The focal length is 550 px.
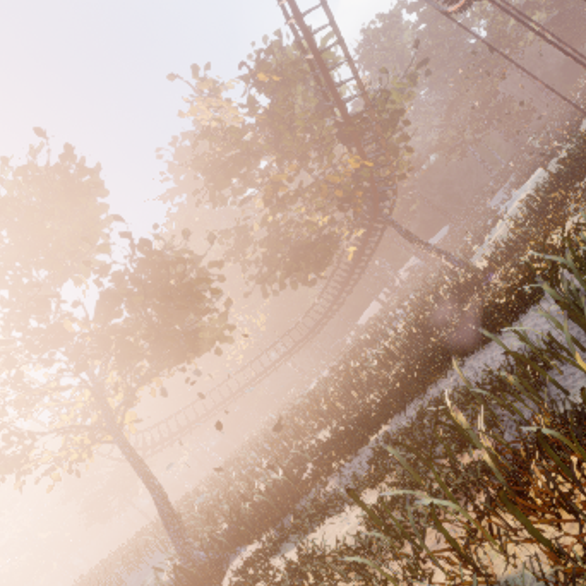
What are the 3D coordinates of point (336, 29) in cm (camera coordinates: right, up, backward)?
(218, 1251, -2720)

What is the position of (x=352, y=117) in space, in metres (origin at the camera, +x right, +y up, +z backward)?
(3.20, 9.16, -29.54)

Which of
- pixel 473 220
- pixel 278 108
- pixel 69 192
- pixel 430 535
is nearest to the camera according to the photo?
pixel 430 535

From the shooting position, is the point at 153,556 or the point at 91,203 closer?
the point at 91,203

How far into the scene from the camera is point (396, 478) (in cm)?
880

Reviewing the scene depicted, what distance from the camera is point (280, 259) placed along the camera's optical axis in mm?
33082

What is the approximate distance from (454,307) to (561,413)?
19.8 m

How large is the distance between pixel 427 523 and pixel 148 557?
82.2ft

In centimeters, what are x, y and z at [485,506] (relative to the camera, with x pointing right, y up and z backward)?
(198, -220, -539)

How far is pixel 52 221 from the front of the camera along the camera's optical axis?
20990 mm

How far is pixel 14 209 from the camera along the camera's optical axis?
18.8 meters

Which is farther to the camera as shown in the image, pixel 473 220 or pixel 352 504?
pixel 473 220

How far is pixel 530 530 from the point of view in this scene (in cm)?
399

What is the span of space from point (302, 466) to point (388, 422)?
6490mm

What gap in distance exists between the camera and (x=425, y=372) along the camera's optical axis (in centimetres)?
1390

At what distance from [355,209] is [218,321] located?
1262 cm

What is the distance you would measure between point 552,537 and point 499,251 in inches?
898

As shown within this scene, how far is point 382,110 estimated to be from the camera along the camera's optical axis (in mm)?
32988

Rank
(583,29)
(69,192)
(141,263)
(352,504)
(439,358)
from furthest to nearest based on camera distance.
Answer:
(583,29) → (69,192) → (141,263) → (439,358) → (352,504)

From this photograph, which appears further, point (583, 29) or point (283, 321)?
point (283, 321)

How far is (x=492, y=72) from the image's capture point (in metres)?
72.0

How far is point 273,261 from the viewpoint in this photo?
112 feet

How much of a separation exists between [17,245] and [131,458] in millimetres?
8021
